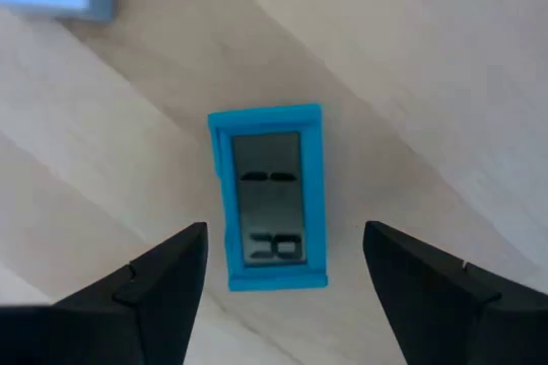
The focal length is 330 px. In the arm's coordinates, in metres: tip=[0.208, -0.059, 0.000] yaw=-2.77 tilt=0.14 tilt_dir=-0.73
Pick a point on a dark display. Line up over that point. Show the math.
Dark display: pixel (268, 193)
Going straight down, the gripper lands at: (290, 234)
Offset right in the image ≈ -0.007 m
Offset up in the image ≈ 0.015 m
Image right, in the arm's axes = (cos(yaw), sin(yaw)) = (cos(-2.77), sin(-2.77)) = (-0.932, -0.363)
Image up, in the arm's axes = (-sin(yaw), cos(yaw)) = (0.363, -0.932)
Move = offset right × image right + offset up × image up = -0.007 × (-0.932, -0.363) + 0.015 × (0.363, -0.932) = (0.012, -0.011) m
Target = tip + move = (0.208, -0.059) + (0.012, -0.011) = (0.220, -0.070) m
Distance to move = √(0.012² + (-0.011)²) = 0.016 m
Already lined up (within 0.02 m)? 0.016 < 0.02, so yes
